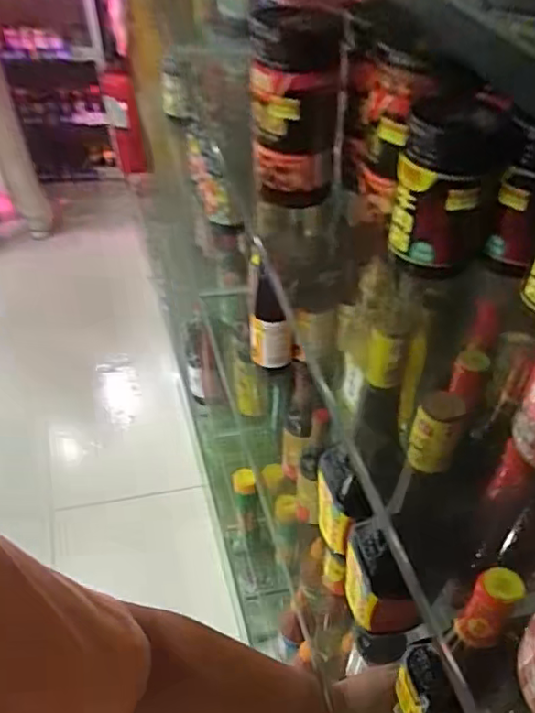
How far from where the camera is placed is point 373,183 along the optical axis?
507mm

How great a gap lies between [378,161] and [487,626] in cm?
35.1

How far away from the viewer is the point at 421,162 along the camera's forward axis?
0.441 meters

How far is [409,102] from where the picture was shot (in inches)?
18.37

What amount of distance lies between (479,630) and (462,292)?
0.449 m

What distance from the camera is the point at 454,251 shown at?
1.494 ft

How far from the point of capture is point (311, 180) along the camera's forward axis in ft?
1.755

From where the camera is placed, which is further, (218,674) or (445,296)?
(445,296)

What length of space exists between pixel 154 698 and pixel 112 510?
1.620 metres

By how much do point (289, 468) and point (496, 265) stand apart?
0.665 metres

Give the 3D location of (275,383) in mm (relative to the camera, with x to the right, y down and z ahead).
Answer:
(19, 70, 1138)

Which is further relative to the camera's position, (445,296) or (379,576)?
(445,296)

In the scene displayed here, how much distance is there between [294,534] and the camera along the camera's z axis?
111.9 cm

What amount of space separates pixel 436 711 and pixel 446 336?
47.6 cm

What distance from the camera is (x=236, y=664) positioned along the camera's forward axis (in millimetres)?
481

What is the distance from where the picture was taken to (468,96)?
1.486 feet

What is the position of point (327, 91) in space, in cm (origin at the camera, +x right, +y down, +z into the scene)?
(4.8, -17.3, 50.3)

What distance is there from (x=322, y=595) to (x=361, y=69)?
2.758ft

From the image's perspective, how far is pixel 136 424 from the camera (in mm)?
2257

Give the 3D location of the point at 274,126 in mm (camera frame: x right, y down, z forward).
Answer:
(9, -153, 511)
